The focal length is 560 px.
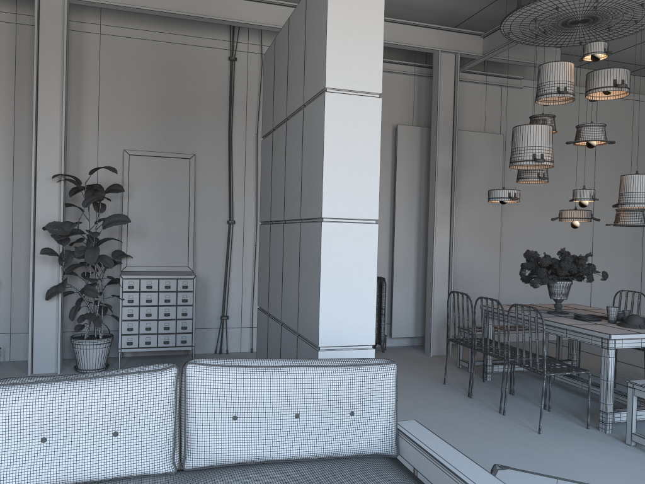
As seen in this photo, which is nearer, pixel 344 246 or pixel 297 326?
pixel 344 246

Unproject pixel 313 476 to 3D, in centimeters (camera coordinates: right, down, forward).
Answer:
(-4, 98, 233)

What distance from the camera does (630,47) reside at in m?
8.07

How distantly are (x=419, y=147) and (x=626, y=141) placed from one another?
3728 millimetres

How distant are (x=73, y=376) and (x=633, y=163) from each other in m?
9.06

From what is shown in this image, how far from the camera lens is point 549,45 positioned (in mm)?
6165

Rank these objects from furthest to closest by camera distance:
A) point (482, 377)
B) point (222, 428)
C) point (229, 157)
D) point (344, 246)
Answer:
1. point (229, 157)
2. point (482, 377)
3. point (344, 246)
4. point (222, 428)

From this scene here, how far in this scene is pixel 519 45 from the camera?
7433 millimetres

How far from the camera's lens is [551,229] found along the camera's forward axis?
8.42 m

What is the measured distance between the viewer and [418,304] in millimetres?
7585

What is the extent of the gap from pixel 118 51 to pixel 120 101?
58 centimetres

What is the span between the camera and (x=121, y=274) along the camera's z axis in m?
6.03

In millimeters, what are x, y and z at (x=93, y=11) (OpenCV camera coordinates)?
(-2640, -2662, 6441)

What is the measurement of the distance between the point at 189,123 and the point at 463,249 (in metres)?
4.03

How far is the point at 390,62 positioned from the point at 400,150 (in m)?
1.22

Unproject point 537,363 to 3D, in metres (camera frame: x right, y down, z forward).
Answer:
(1.72, 0.98, 4.47)

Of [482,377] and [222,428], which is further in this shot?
[482,377]

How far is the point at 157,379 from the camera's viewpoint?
232 cm

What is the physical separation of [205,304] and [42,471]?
4778 millimetres

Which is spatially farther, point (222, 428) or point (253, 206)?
point (253, 206)

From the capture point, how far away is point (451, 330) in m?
7.75

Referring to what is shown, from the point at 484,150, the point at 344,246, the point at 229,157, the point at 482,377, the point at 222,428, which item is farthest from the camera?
the point at 484,150

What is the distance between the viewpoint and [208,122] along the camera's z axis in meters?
6.86
